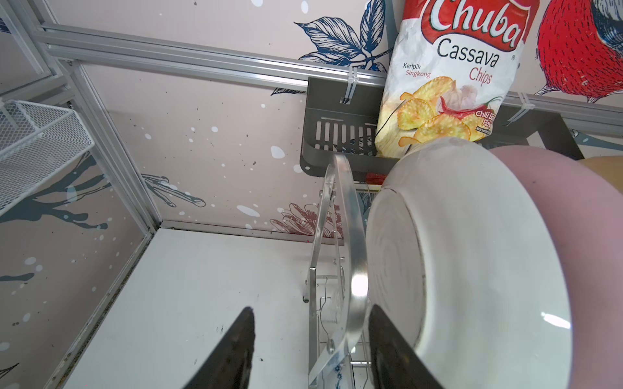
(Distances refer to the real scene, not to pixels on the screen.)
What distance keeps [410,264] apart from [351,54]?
0.336 meters

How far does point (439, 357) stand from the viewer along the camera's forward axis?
0.407 feet

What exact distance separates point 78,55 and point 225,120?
0.222 metres

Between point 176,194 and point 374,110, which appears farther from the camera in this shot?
point 176,194

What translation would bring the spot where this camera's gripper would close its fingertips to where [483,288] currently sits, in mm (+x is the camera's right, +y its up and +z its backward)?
(85, 6, -13)

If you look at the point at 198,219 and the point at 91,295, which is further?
the point at 198,219

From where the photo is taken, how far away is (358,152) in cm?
34.6

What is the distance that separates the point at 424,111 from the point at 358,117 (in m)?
0.109

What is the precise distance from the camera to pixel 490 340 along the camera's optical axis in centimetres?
10.5

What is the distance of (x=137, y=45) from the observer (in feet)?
1.075

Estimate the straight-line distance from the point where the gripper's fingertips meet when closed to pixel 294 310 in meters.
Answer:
0.450

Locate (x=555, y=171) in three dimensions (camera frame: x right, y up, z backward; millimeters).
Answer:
(156, 10, -140)

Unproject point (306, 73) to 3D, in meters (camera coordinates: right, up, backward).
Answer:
(-0.006, 0.163, -0.329)

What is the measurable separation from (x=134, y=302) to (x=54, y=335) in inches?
4.81

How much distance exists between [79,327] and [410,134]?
721 mm

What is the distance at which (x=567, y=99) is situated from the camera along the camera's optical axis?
0.358 metres

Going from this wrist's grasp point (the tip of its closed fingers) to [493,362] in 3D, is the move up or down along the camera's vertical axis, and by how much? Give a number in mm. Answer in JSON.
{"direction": "down", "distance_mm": 27}

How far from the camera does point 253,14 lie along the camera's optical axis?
0.327 meters

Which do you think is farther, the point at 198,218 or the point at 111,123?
the point at 198,218

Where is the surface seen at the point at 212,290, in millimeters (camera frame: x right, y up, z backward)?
(-224, -216, -502)

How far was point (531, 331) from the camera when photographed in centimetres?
9.7

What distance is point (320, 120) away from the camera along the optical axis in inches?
14.39

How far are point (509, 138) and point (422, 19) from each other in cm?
27.5

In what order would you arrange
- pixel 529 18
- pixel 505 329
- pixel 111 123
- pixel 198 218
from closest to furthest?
pixel 505 329 → pixel 529 18 → pixel 111 123 → pixel 198 218

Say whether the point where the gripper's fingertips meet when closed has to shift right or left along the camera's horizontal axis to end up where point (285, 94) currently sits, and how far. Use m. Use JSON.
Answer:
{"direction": "left", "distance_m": 0.045}

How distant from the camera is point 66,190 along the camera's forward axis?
0.405 metres

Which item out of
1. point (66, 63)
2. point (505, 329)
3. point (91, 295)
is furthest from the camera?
point (91, 295)
